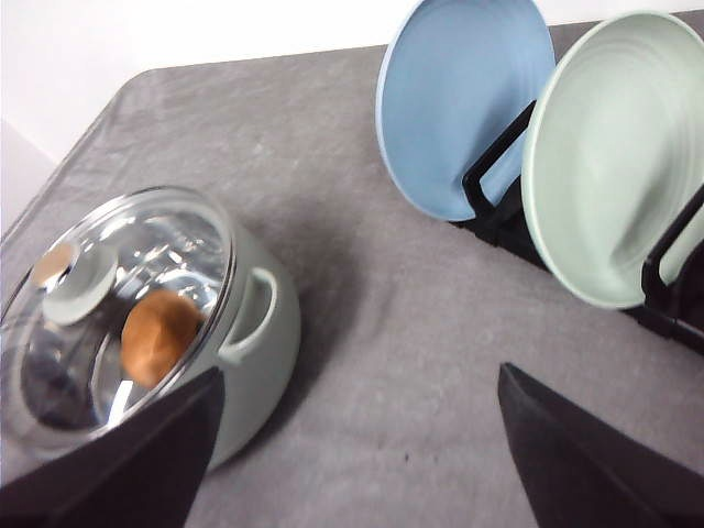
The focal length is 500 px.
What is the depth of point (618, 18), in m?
0.315
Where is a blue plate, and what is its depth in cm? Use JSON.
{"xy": [468, 63], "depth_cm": 44.0}
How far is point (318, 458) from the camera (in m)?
0.420
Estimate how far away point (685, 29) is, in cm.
33.7
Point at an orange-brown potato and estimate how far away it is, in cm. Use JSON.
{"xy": [162, 323], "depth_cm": 43.7}
